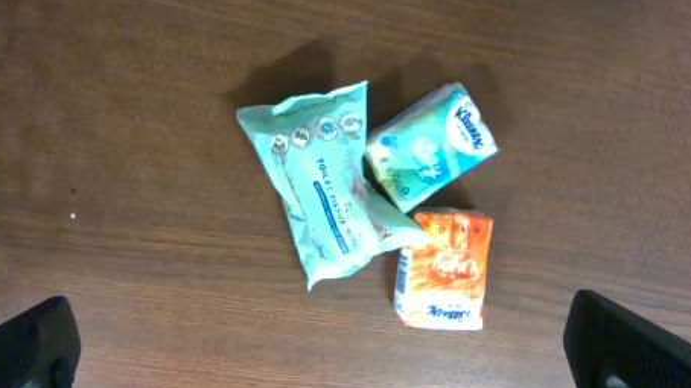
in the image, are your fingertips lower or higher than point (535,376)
higher
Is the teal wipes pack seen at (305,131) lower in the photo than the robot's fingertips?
no
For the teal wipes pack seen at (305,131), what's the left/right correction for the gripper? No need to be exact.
1 cm left
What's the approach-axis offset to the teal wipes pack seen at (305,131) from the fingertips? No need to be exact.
20 cm
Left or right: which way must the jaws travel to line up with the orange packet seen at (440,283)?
right
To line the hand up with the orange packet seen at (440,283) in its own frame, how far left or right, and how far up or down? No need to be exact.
7 cm right, then 14 cm down
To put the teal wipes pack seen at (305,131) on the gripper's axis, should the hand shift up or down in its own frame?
down
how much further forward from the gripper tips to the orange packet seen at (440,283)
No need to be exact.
17 cm
